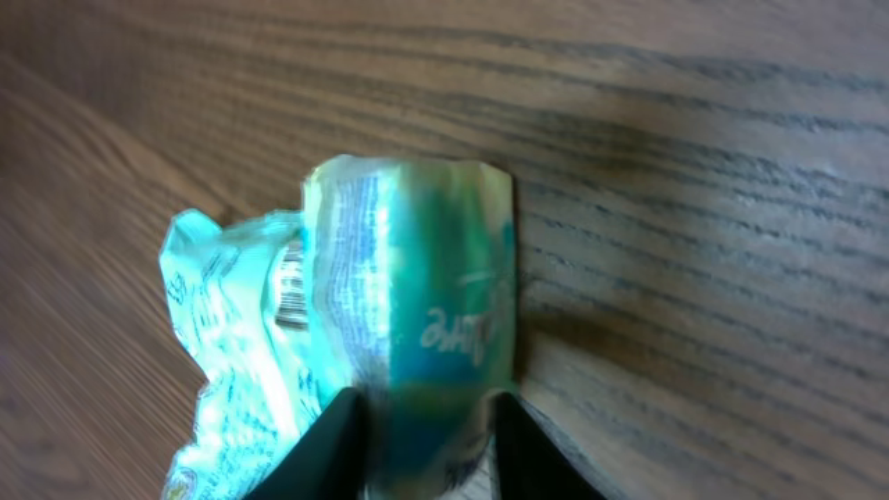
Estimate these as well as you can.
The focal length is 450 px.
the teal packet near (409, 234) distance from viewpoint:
7.8 cm.
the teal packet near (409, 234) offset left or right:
0.5 cm left.
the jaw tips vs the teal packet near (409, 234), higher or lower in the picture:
Lower.
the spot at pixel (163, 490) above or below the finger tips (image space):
Below.
